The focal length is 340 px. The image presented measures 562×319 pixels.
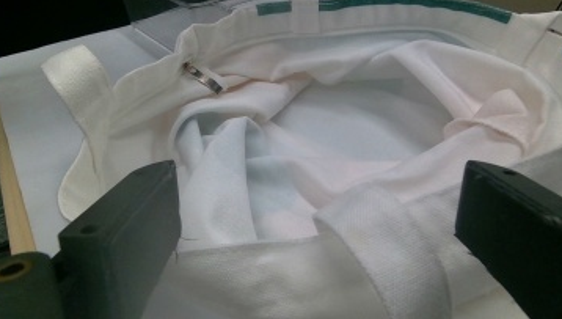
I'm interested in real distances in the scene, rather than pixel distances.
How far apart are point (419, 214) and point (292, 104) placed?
0.198m

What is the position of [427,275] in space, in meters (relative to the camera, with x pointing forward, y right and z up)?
(0.096, 0.042, -0.033)

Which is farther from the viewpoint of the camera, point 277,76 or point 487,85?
point 277,76

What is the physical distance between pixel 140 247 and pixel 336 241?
0.237ft

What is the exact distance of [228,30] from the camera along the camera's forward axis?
293 mm

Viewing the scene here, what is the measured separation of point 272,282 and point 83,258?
73 mm

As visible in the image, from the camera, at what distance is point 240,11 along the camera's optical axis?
0.959 ft

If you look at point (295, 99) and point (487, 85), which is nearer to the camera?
point (487, 85)

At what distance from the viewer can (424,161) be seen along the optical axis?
187 mm

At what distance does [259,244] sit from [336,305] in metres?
0.036

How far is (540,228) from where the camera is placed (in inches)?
2.65

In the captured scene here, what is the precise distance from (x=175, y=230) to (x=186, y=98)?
0.191 m

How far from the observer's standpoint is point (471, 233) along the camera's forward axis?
90 mm

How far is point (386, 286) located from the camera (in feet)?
0.303

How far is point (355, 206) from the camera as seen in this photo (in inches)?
4.40

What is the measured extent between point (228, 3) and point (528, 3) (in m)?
1.226

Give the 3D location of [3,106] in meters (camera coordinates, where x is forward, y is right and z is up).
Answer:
(0.361, -0.291, 0.056)

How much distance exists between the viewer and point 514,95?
0.198 m

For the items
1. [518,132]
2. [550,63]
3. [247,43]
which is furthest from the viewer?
[247,43]

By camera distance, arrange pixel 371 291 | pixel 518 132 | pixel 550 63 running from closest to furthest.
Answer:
1. pixel 371 291
2. pixel 518 132
3. pixel 550 63

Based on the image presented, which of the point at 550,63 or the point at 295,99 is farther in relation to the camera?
the point at 295,99

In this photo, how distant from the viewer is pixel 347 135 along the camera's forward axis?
267 millimetres

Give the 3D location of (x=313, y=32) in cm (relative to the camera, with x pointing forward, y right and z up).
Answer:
(30.2, 2.9, 11.3)
